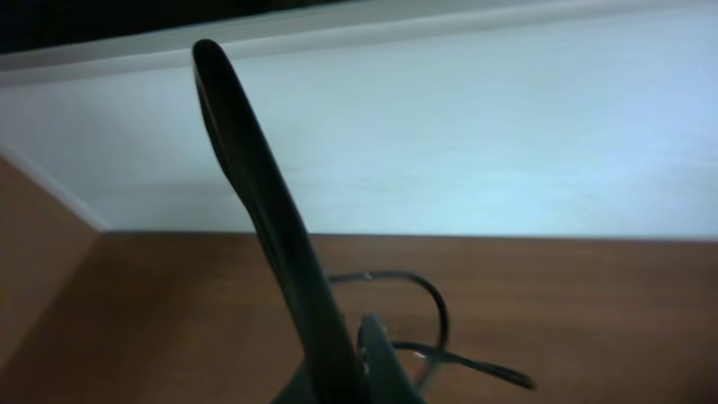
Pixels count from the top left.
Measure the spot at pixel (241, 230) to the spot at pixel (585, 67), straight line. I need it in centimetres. 63.6 centimetres
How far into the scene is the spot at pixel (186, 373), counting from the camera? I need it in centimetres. 57.3 centimetres
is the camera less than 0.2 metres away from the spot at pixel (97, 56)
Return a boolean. false
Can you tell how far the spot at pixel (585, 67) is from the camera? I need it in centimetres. 39.7 centimetres
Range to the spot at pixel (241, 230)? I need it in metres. 0.747 metres
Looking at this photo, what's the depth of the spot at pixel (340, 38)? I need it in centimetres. 41.3 centimetres
